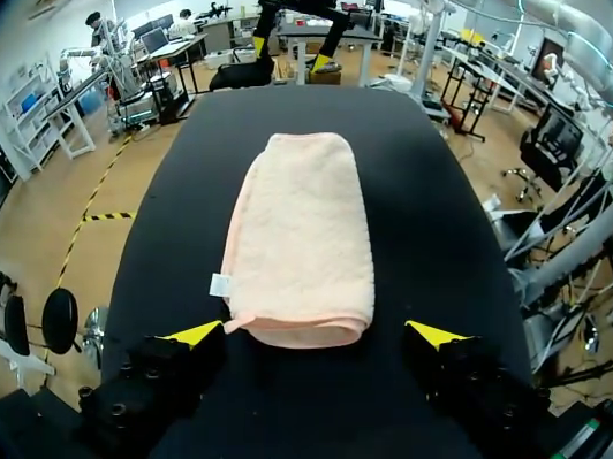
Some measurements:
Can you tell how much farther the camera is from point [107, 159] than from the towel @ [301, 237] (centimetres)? 120.2cm
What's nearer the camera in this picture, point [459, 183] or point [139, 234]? point [139, 234]
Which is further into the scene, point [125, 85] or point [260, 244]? point [125, 85]
